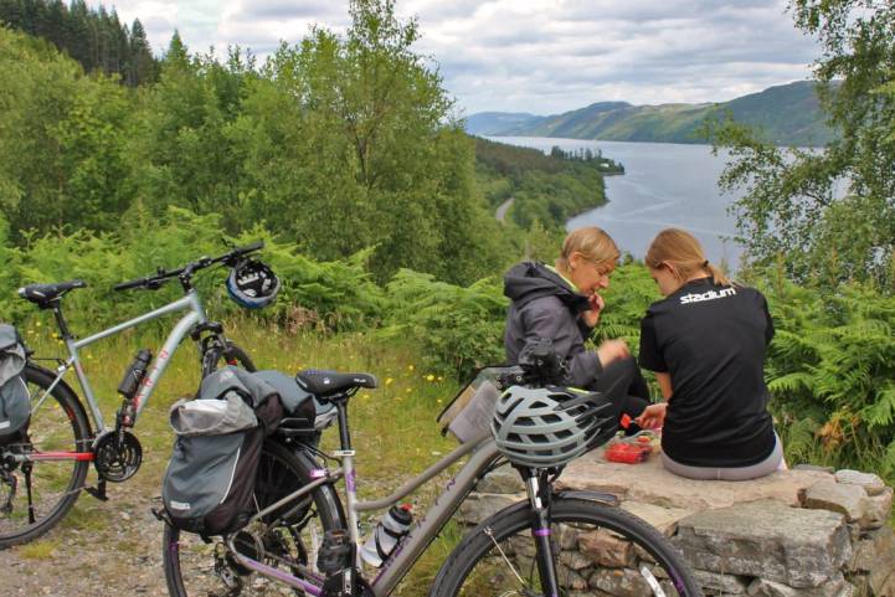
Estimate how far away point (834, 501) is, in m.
3.959
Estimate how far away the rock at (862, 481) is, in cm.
437.9
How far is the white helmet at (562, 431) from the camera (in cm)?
264.6
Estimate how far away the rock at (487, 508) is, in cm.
448.8
